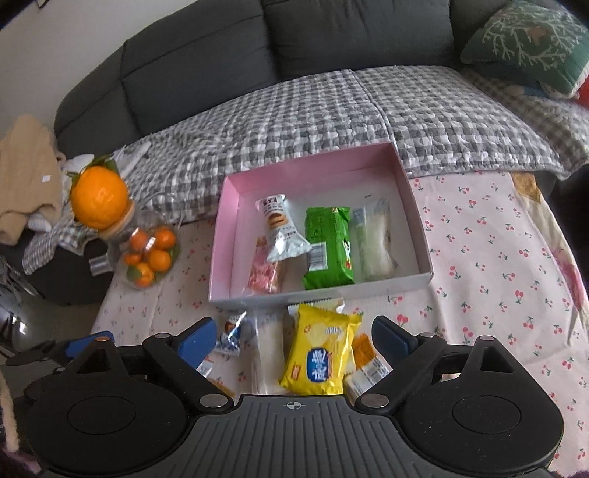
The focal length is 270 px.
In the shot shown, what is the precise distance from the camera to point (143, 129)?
0.85m

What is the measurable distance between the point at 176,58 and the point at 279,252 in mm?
877

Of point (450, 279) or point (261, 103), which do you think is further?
point (261, 103)

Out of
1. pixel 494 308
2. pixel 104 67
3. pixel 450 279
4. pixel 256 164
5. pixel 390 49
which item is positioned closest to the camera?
pixel 494 308

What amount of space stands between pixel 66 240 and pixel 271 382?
2.413 feet

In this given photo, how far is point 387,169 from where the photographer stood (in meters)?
0.36

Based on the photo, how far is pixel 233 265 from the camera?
1.235 ft

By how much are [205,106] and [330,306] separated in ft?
2.66

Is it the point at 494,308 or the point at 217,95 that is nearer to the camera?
the point at 494,308

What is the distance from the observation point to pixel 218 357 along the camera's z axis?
314mm

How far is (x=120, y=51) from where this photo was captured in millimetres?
734

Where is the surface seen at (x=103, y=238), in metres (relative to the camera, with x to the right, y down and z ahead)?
(-0.305, -0.025, 0.363)

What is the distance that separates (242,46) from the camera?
67.5 cm

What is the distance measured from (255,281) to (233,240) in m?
0.09

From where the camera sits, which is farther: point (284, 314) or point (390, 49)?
point (390, 49)

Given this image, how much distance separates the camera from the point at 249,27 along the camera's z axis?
2.117 ft

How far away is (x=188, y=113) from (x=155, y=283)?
658 millimetres

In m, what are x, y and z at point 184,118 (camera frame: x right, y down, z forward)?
(-0.380, -0.466, 0.814)

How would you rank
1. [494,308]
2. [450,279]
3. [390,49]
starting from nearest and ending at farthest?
[494,308] → [450,279] → [390,49]

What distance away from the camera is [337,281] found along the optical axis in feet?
0.94

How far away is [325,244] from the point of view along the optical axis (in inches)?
11.79

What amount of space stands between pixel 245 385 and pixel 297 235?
17.9 cm

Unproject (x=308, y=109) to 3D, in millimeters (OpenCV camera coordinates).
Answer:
(29, -299, 513)
